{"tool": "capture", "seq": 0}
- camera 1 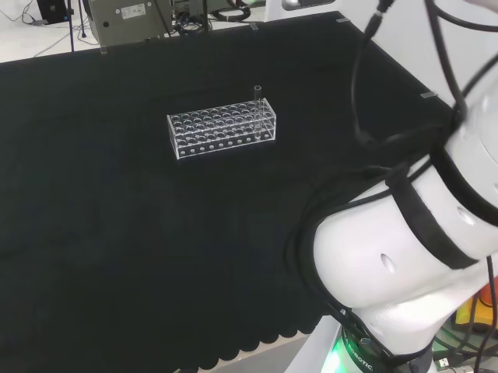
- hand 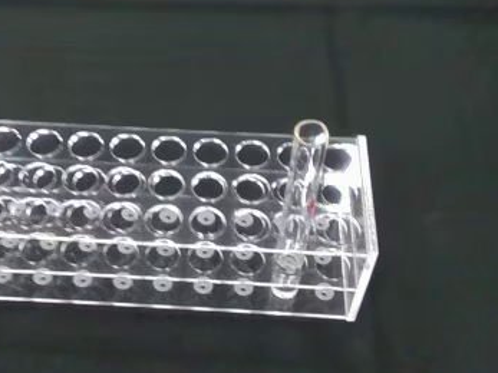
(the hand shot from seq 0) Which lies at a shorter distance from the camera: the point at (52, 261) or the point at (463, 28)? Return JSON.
{"answer": "point at (52, 261)"}
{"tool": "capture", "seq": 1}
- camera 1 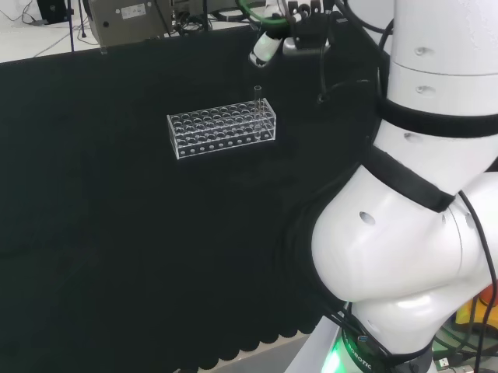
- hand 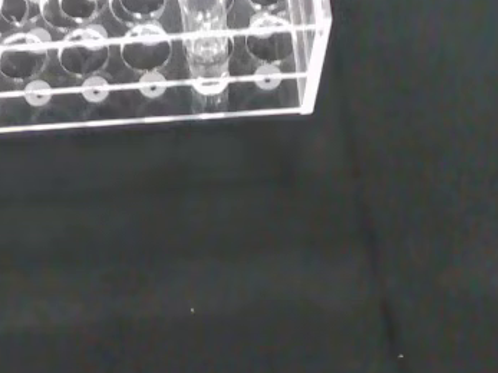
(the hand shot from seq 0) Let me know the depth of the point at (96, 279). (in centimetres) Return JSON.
{"answer_cm": 52.3}
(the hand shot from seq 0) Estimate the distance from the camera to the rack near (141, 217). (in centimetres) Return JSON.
{"answer_cm": 52.4}
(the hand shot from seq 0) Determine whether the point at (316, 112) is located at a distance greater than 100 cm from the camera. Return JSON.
{"answer": false}
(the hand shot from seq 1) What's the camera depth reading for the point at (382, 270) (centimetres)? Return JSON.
{"answer_cm": 34.9}
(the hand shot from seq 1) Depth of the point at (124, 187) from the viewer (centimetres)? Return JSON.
{"answer_cm": 35.8}
